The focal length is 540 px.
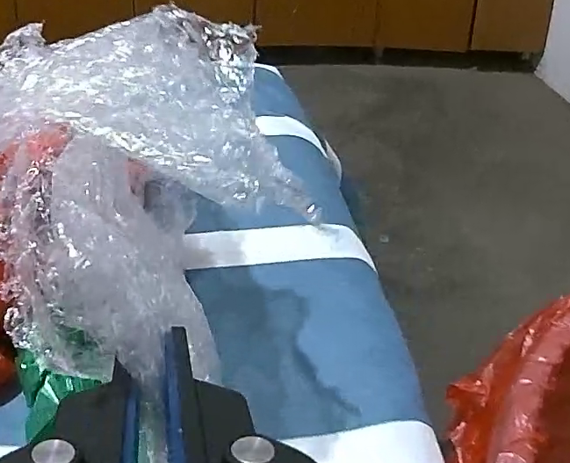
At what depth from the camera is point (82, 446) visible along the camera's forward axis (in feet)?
0.264

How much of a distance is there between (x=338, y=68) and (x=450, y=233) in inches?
34.19

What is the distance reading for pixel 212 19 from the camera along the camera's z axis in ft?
5.324

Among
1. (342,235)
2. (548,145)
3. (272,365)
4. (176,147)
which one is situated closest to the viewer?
(176,147)

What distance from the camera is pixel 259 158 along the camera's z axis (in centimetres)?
18.8

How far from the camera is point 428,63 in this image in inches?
76.00

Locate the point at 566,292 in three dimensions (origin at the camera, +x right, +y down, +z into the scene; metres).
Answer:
(0.607, 0.130, 1.034)

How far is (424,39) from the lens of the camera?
5.900 ft

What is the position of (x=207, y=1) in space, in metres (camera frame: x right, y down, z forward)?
(-0.218, -0.721, 1.583)

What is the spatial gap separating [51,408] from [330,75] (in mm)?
1707

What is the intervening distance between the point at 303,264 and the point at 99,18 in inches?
60.66

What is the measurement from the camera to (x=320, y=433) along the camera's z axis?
0.208 m

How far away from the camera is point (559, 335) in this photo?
0.840 feet

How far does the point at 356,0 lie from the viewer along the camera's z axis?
1.667 meters

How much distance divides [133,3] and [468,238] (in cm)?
119.0

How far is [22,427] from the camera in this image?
191 mm

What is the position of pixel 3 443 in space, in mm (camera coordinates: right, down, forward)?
(-107, 87, 183)

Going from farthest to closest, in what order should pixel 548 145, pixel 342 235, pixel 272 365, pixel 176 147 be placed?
pixel 548 145 → pixel 342 235 → pixel 272 365 → pixel 176 147

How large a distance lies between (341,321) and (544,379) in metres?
0.106

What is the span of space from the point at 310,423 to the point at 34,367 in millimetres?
111

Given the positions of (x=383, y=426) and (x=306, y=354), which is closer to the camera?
(x=383, y=426)

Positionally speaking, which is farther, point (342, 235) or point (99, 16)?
point (99, 16)

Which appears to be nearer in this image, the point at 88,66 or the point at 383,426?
the point at 88,66
